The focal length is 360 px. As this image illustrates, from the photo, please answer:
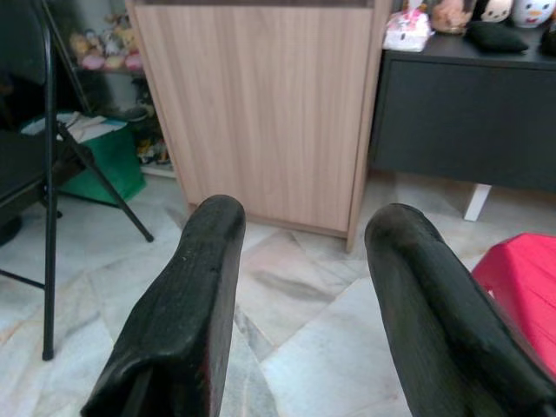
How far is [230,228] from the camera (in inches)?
3.38

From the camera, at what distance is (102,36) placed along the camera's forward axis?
1352mm

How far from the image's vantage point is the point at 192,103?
94.1cm

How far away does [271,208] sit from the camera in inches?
43.69

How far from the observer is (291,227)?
1.18m

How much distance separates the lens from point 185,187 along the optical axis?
3.828ft

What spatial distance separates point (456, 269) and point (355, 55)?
2.473ft

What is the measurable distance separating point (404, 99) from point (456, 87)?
4.97 inches

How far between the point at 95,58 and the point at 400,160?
3.732 ft

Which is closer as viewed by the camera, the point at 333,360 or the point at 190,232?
the point at 190,232

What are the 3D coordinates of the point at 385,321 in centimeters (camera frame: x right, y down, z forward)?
(2.8, 3.1, 9.5)

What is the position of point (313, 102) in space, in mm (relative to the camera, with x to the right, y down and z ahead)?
(77, -247, 834)

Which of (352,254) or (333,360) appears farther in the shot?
(352,254)

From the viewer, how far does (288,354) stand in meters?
0.89

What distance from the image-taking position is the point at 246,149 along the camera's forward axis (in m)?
0.99

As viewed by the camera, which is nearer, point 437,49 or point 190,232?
point 190,232

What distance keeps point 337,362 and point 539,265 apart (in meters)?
0.52
